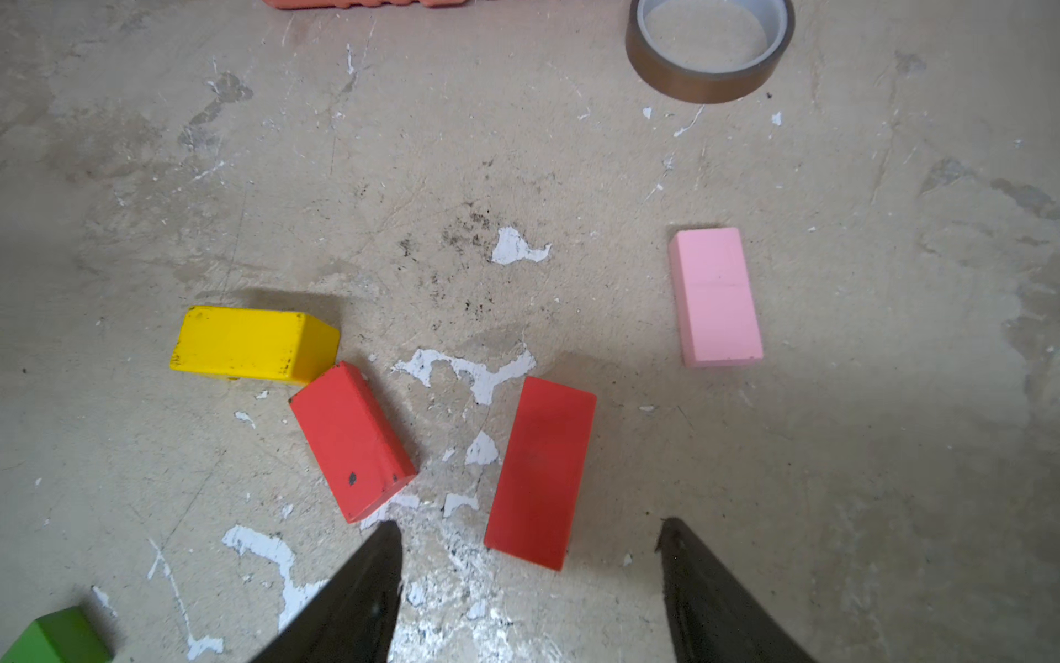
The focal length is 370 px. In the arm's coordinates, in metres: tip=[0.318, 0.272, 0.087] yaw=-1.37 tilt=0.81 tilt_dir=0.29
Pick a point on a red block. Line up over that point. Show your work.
Red block: pixel (539, 471)
Where the gripper would land: (536, 521)
Error right in the picture ≈ 0.001 m
Error up in the picture ≈ 0.016 m
Picture right, in the arm's axes = (cos(yaw), sin(yaw)) = (cos(-1.37), sin(-1.37)) = (0.199, -0.980)
Picture up, in the arm's axes = (-sin(yaw), cos(yaw)) = (0.980, 0.199)
Move = error right × picture right + error up × picture up = 0.001 × (0.199, -0.980) + 0.016 × (0.980, 0.199) = (0.016, 0.002) m
Goal = tip + move = (0.318, 0.272) + (0.016, 0.002) = (0.334, 0.274) m
Distance to move = √(0.016² + 0.002²) = 0.016 m
Lined up before moving (within 0.02 m)? 0.016 < 0.02, so yes
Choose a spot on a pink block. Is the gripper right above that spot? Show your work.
Pink block: pixel (715, 295)
Where the gripper would land: (536, 521)
Error right in the picture ≈ 0.082 m
Error up in the picture ≈ 0.086 m
Picture right, in the arm's axes = (cos(yaw), sin(yaw)) = (cos(-1.37), sin(-1.37)) = (0.199, -0.980)
Picture up, in the arm's axes = (-sin(yaw), cos(yaw)) = (0.980, 0.199)
Move = error right × picture right + error up × picture up = 0.082 × (0.199, -0.980) + 0.086 × (0.980, 0.199) = (0.101, -0.063) m
Goal = tip + move = (0.318, 0.272) + (0.101, -0.063) = (0.419, 0.209) m
Distance to move = √(0.101² + (-0.063)²) = 0.119 m
Lined up (within 0.02 m)? 0.119 ≥ 0.02, so no
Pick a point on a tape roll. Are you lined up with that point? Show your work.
Tape roll: pixel (710, 52)
Where the gripper would land: (536, 521)
Error right in the picture ≈ 0.107 m
Error up in the picture ≈ 0.239 m
Picture right, in the arm's axes = (cos(yaw), sin(yaw)) = (cos(-1.37), sin(-1.37)) = (0.199, -0.980)
Picture up, in the arm's axes = (-sin(yaw), cos(yaw)) = (0.980, 0.199)
Move = error right × picture right + error up × picture up = 0.107 × (0.199, -0.980) + 0.239 × (0.980, 0.199) = (0.256, -0.057) m
Goal = tip + move = (0.318, 0.272) + (0.256, -0.057) = (0.574, 0.215) m
Distance to move = √(0.256² + (-0.057)²) = 0.262 m
Lined up (within 0.02 m)? 0.262 ≥ 0.02, so no
